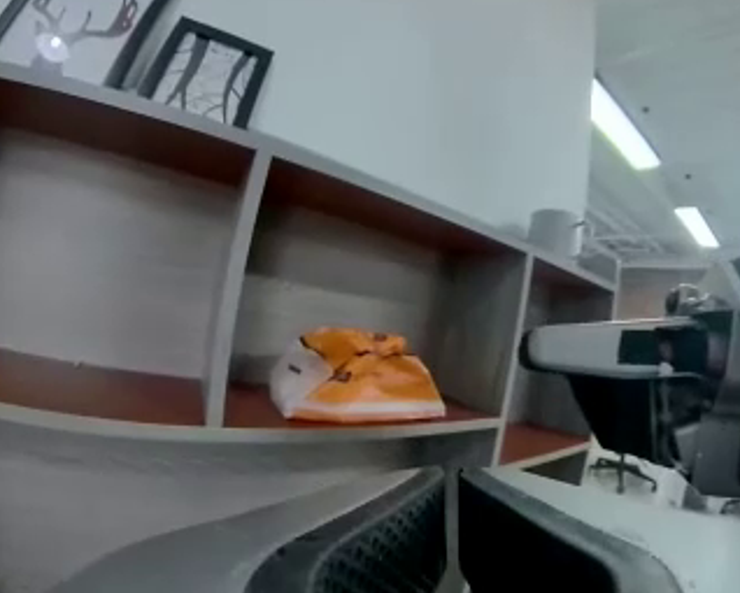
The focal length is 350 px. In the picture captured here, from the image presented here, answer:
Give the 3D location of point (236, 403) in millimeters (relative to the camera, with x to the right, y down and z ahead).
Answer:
(-120, 94, 305)

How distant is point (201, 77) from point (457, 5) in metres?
0.434

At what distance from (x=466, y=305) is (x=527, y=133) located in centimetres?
36.1

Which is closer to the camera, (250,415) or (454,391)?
(250,415)

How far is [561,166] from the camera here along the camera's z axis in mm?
620

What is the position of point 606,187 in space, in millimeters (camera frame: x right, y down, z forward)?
(2465, -1200, 3111)

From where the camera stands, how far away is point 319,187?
0.310m

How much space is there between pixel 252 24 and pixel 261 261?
276 millimetres

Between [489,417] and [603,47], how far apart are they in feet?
7.546

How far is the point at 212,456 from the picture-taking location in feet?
1.190

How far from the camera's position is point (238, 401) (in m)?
0.313

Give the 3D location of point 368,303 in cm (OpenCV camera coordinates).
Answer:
(-0.2, 0.9, 44.4)

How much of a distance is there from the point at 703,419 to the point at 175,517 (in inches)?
19.30

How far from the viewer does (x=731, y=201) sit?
238.6cm

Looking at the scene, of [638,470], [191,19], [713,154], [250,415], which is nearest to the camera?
[250,415]

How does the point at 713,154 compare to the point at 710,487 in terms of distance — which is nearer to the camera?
the point at 710,487

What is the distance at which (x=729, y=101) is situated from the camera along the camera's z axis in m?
1.368

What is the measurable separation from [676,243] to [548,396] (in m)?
5.108

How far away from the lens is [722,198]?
242.7 centimetres

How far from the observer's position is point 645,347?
162 mm

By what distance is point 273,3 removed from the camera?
35.7 centimetres

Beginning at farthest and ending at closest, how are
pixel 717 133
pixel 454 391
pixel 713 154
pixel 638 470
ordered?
pixel 638 470 → pixel 713 154 → pixel 717 133 → pixel 454 391

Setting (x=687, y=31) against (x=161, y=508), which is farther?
(x=687, y=31)
